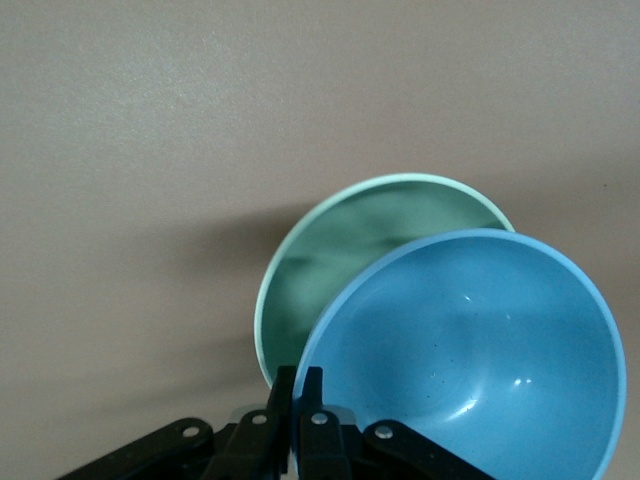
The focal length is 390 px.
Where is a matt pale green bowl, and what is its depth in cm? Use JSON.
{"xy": [381, 214], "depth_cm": 20.2}
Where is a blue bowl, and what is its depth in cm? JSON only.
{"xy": [474, 337], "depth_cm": 17.7}
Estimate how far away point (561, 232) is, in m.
0.249
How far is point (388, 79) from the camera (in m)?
0.211
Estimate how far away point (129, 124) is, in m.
0.193
